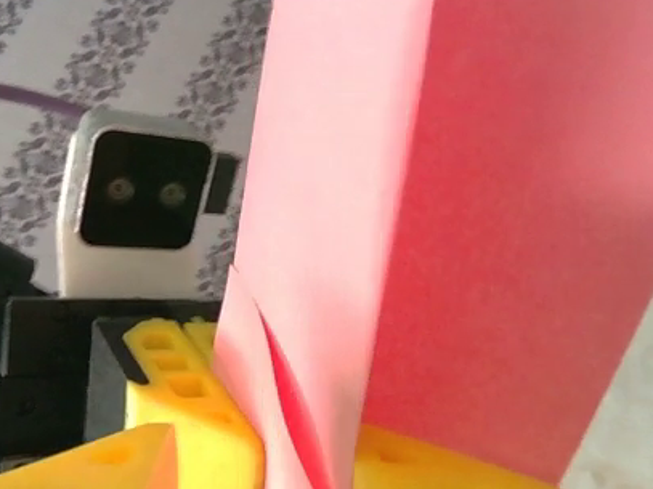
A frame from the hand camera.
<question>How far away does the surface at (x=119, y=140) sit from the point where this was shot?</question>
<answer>6.8 inches.</answer>
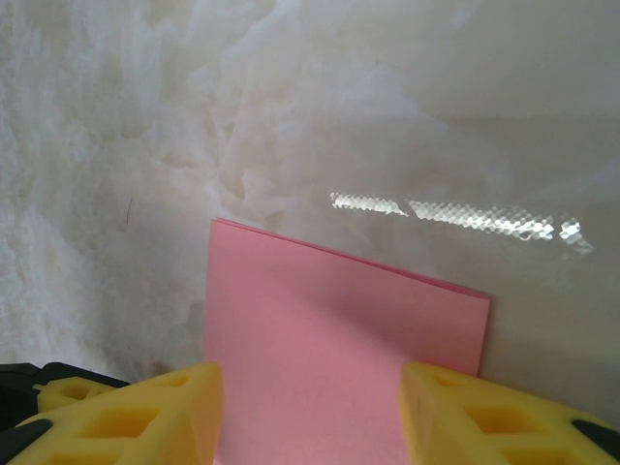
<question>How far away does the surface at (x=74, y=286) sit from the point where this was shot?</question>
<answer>8.9 inches.</answer>
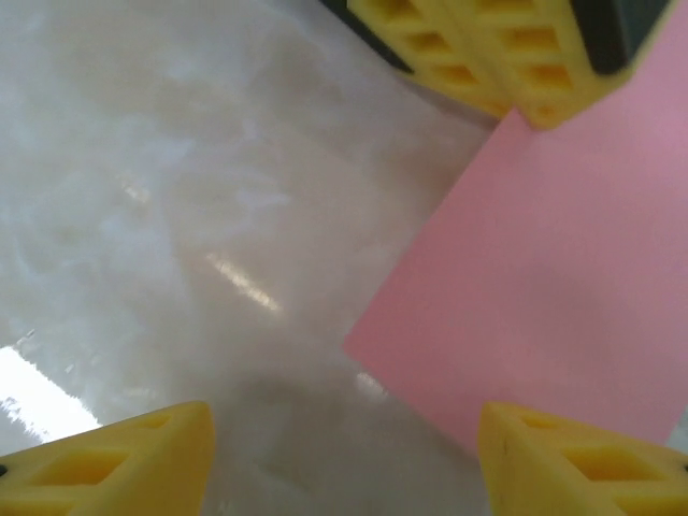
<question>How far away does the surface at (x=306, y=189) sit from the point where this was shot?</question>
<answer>4.6 inches.</answer>
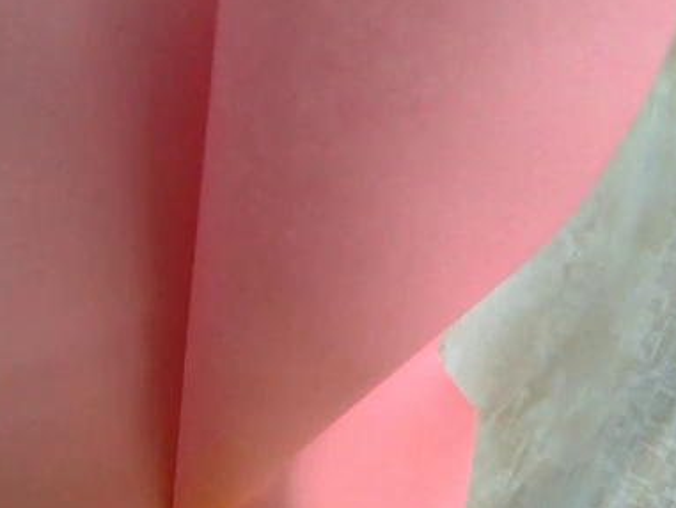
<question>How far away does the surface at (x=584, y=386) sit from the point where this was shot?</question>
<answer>7.3 inches.</answer>
